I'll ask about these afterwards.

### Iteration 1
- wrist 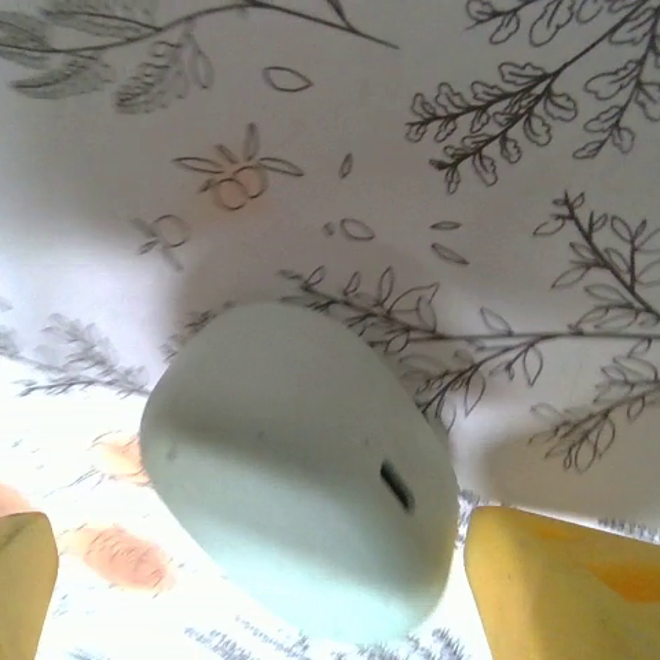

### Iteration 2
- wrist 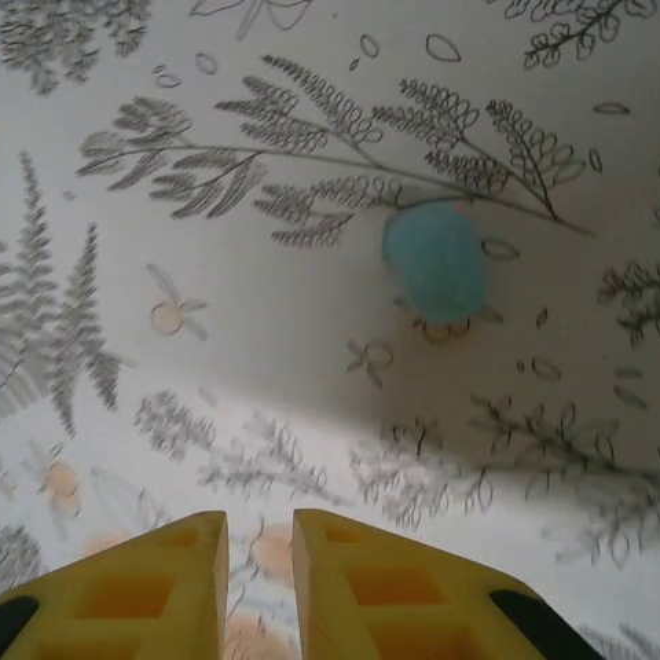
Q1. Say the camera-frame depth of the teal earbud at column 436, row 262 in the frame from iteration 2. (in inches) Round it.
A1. 4 in, roughly.

